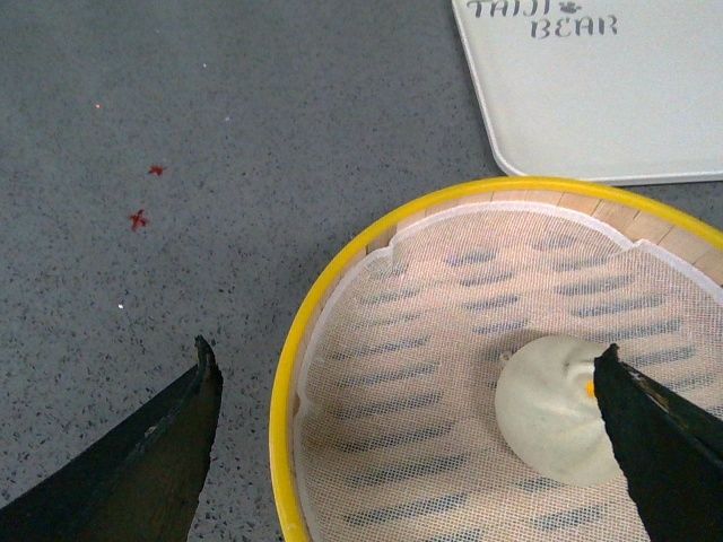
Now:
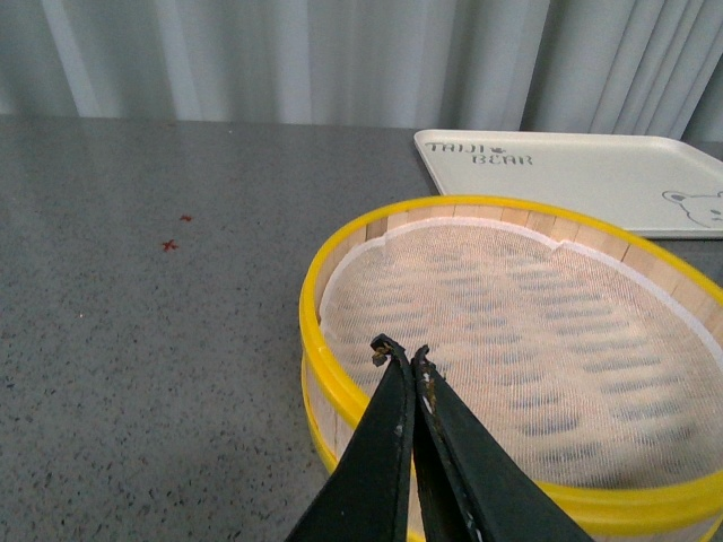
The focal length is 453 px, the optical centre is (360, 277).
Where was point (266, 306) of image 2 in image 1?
[252, 320]
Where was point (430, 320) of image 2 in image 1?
[442, 376]
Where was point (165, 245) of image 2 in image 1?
[133, 220]
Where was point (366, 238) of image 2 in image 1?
[367, 253]
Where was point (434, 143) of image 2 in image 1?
[479, 2]
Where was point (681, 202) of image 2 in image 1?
out of view
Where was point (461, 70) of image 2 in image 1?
out of view
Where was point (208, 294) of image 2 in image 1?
[186, 301]
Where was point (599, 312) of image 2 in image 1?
[671, 354]
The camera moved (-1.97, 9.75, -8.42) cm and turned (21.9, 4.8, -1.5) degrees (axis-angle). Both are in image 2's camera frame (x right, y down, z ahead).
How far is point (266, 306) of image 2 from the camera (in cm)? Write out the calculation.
In image 1: (252, 320)
Lens distortion: small
With the camera's turn undone = (252, 320) rotated by (-21.9, -4.8, 1.5) degrees = (191, 511)
Disparity in y = 511 - 306 = 205 px
Pixels from centre = 511 - 277 = 234 px
Depth = (focal length * move down - pixels from centre * move ahead) / disparity = (453 * 9.75 - 234 * (-8.42)) / 205 = (4416.75 - (-1970.28)) / 205 = 6387.03 / 205 = 31.2 cm
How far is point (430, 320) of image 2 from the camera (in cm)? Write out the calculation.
In image 1: (442, 376)
Lens distortion: small
With the camera's turn undone = (442, 376) rotated by (-21.9, -4.8, 1.5) degrees = (408, 585)
Disparity in y = 585 - 320 = 265 px
Pixels from centre = 585 - 277 = 308 px
Depth = (focal length * move down - pixels from centre * move ahead) / disparity = (453 * 9.75 - 308 * (-8.42)) / 265 = (4416.75 - (-2593.36)) / 265 = 7010.11 / 265 = 26.5 cm
